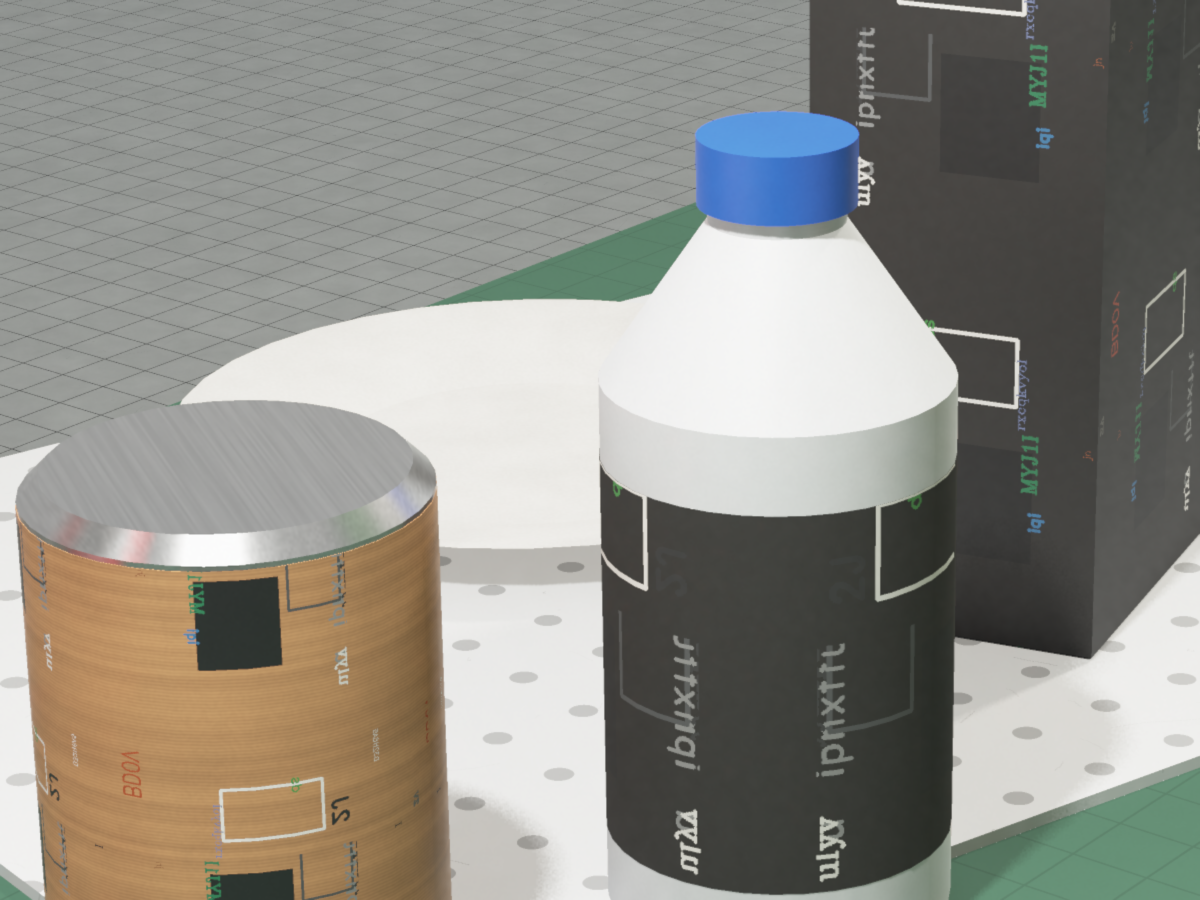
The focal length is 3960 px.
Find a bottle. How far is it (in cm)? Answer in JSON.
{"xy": [778, 549], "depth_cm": 72.0}
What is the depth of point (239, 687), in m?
0.671
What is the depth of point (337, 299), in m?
4.087
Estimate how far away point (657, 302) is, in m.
0.734
